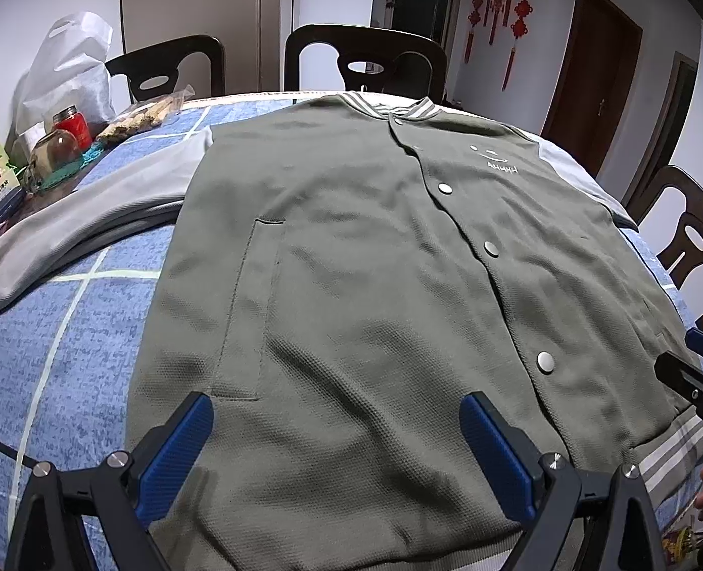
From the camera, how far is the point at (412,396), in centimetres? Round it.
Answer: around 15 cm
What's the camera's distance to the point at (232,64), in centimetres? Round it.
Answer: around 84 cm
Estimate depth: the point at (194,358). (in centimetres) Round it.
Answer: around 15 cm
